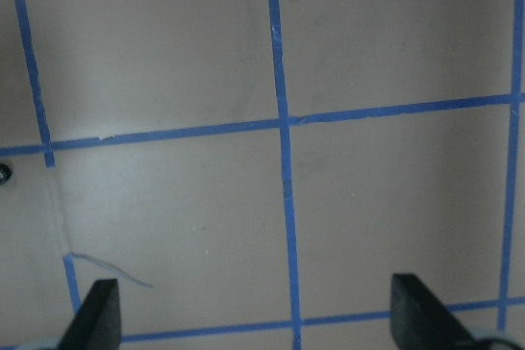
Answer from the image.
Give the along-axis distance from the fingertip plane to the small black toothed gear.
30.2 centimeters.
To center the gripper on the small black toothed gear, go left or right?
Left.
